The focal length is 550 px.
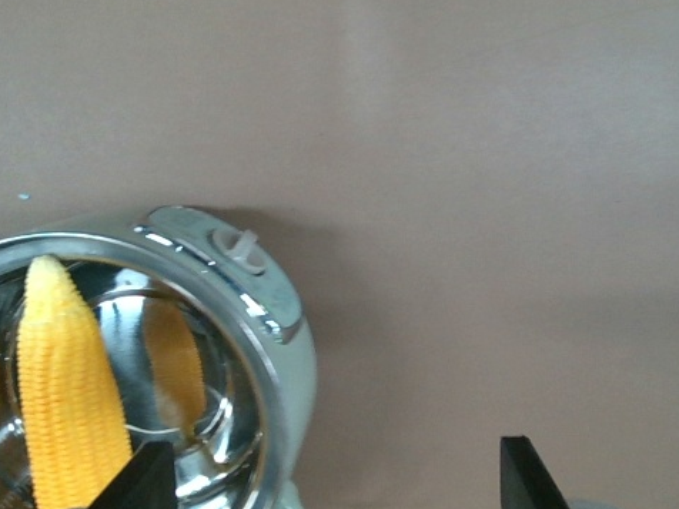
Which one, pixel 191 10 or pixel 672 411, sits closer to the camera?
pixel 191 10

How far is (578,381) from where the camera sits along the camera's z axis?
1.418 ft

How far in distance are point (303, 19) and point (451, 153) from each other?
5.73 inches

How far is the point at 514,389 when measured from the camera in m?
0.437

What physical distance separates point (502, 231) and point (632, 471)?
232 mm

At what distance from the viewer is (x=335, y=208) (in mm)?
421

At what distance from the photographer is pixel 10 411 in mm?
373

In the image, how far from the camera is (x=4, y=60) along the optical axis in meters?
0.417

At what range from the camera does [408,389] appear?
1.450 ft

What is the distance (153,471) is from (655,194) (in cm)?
40.3

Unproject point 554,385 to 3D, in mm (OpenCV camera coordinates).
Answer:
(173, 106, 434)

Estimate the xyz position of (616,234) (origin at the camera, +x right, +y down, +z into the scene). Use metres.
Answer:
(0.214, -0.015, 0.410)

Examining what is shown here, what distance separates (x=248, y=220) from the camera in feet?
1.400

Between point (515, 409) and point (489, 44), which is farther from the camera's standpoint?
point (515, 409)

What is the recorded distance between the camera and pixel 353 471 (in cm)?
45.7

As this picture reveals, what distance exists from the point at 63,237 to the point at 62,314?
0.131 ft

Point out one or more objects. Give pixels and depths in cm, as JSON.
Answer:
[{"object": "shallow shiny steel pot", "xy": [276, 345], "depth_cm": 32.1}]

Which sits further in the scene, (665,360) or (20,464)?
(665,360)
